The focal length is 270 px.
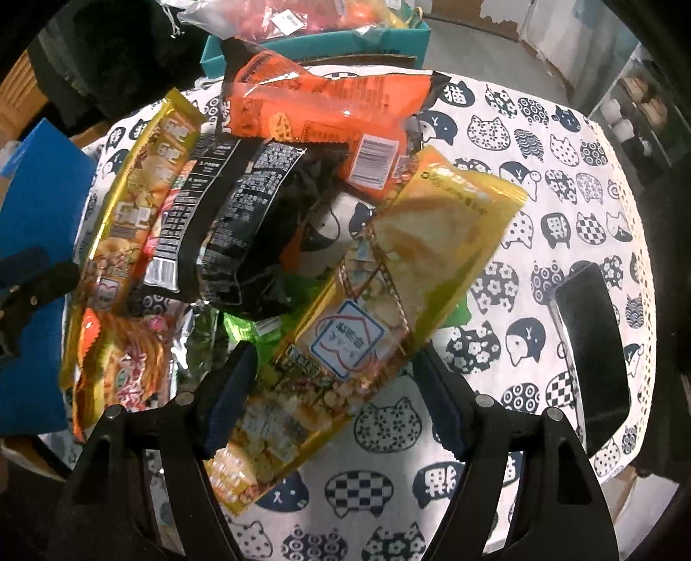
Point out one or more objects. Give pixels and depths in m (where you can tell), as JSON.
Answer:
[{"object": "orange bag", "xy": [328, 112], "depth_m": 0.116}, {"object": "dark phone", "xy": [591, 345]}, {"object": "yellow packet", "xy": [389, 310], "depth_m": 0.081}, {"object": "black bag", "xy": [259, 224], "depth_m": 0.103}, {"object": "green wrapper", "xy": [267, 323]}]

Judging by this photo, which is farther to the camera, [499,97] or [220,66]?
[220,66]

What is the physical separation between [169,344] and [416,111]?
0.619 ft

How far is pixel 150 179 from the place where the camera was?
0.134 m

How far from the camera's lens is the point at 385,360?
8.0 centimetres

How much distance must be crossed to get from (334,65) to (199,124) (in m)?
0.133

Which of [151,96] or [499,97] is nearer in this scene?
[499,97]

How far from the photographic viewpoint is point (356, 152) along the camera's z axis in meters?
0.130

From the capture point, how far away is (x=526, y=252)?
163mm

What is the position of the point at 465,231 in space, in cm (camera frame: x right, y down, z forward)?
(4.0, -1.4, 7.4)

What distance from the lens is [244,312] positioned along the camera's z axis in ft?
0.344

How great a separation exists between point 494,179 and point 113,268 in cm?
20.6

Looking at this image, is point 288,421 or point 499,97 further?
point 499,97

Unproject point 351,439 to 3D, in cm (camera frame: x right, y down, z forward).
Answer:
(1.0, 9.7, 14.0)

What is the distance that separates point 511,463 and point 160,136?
1.057 feet

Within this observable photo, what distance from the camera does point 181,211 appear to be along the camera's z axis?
0.350 feet

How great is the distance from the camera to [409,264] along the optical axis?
80 mm

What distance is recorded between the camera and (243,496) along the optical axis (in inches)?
3.88
